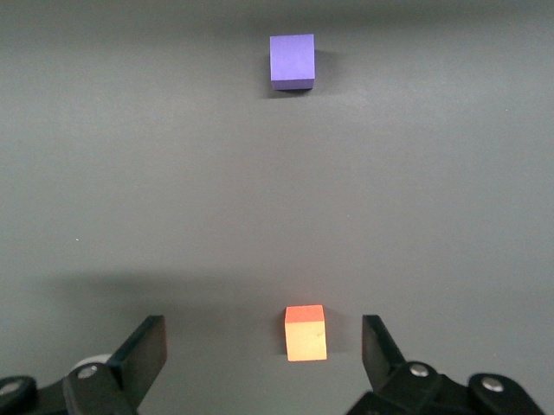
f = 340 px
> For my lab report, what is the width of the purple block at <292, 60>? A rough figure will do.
6 centimeters or so.
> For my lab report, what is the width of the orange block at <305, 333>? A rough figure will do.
6 centimeters or so.
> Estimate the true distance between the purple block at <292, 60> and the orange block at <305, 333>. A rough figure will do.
40 centimeters or so.
